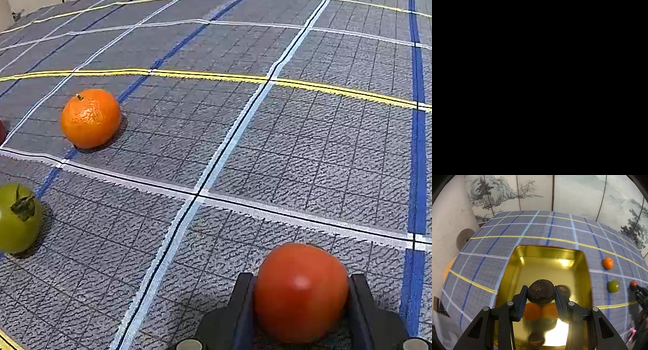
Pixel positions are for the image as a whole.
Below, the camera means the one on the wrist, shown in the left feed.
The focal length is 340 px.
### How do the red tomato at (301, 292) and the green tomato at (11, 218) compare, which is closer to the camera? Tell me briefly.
Pretty sure it's the red tomato.

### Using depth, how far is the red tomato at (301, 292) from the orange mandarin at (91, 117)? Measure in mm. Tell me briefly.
Straight line: 159 millimeters.

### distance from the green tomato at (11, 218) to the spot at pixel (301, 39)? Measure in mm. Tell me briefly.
That's roughly 255 millimeters.

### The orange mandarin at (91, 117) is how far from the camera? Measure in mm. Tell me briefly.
About 193 millimeters.

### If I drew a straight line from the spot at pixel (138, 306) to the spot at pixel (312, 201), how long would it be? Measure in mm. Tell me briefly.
Somewhere around 91 millimeters.

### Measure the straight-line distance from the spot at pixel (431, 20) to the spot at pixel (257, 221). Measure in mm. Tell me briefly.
~328 millimeters

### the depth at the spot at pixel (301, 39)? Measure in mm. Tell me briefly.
271 millimeters or so.

